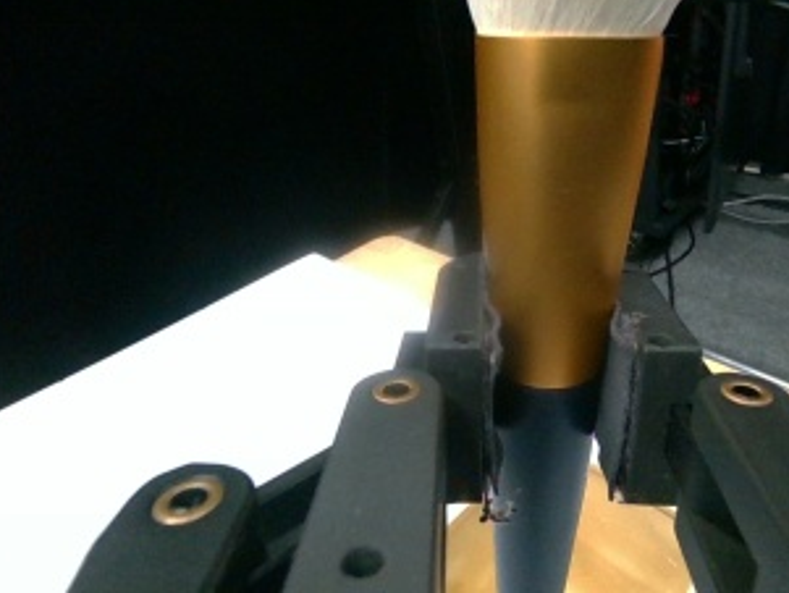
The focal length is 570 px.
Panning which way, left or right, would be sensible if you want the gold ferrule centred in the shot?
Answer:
right
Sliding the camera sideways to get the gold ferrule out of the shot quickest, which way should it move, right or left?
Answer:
left
